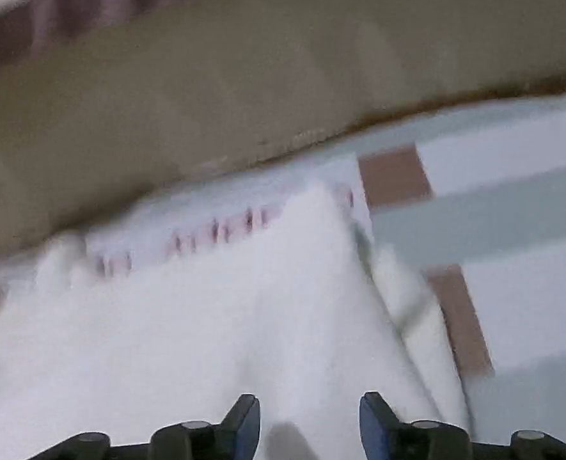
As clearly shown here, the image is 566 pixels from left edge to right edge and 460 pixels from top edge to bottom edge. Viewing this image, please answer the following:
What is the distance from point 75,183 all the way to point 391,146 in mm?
314

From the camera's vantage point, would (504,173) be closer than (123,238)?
Yes

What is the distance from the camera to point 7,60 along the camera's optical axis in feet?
1.220

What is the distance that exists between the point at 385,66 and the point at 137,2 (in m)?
0.214

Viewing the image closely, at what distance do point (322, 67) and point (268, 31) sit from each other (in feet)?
0.182

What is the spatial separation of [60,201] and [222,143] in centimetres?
19.2

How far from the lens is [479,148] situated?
1.088 ft

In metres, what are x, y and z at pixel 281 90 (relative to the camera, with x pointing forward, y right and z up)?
(0.411, -0.002, 0.123)

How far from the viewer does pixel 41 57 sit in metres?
0.375

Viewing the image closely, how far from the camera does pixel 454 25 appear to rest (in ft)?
1.196

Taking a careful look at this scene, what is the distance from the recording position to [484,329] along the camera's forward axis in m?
0.224

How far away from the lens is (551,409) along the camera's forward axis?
0.591ft

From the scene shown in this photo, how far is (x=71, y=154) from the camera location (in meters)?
0.444

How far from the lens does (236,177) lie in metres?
0.410

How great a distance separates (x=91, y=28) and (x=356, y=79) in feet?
0.759

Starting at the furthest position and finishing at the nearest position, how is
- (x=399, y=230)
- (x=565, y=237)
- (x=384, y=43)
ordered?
(x=384, y=43) → (x=399, y=230) → (x=565, y=237)

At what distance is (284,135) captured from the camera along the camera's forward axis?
436mm

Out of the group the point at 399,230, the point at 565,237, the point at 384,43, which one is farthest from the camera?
the point at 384,43

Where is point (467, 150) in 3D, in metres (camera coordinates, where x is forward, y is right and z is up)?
(0.335, 0.135, 0.062)

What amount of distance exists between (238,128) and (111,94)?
0.121 m

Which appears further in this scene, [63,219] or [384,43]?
[63,219]

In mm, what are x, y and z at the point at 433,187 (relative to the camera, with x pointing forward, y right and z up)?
(316, 102, 31)
